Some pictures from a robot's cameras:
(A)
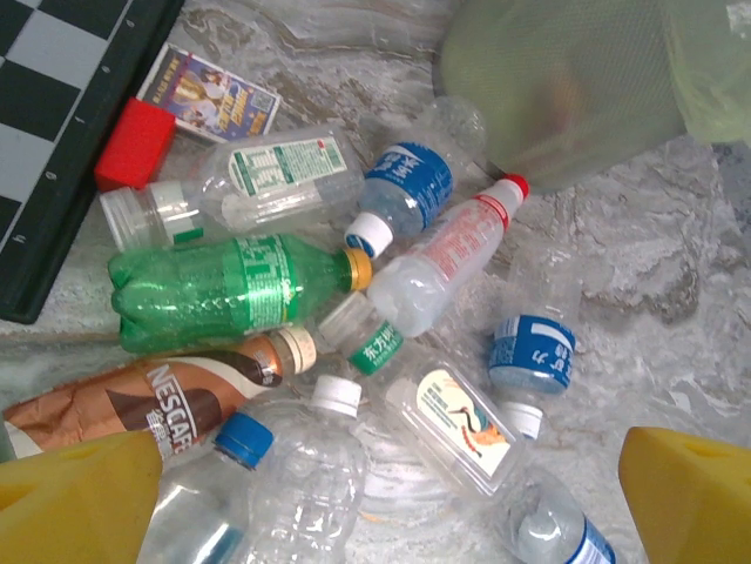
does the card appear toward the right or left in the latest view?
Left
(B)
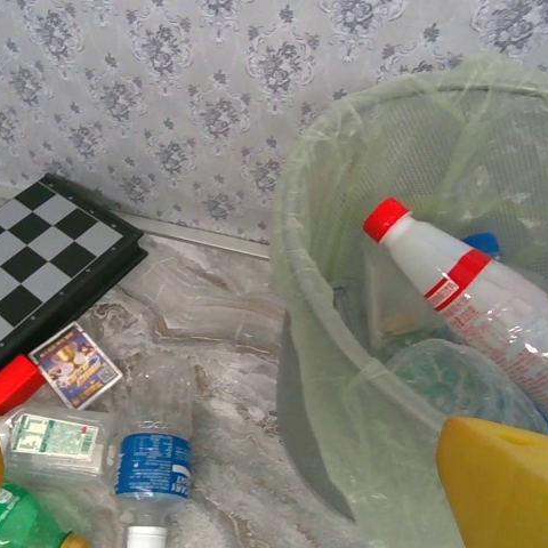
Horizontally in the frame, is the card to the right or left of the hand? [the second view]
Left
